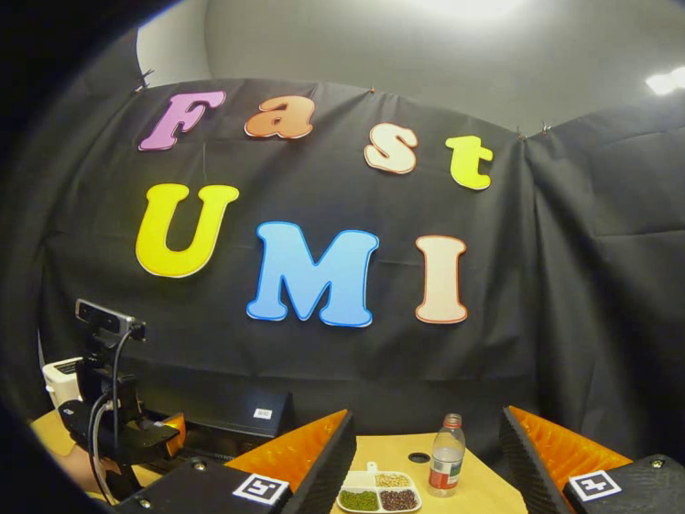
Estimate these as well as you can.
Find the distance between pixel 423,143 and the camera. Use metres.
0.961 metres
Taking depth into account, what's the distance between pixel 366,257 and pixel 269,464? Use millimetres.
746 millimetres
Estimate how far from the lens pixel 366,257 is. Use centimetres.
81.7 centimetres
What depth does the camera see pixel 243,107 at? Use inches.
35.3 inches
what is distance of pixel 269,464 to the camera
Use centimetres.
8.3 centimetres
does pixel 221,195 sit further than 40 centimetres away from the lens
Yes
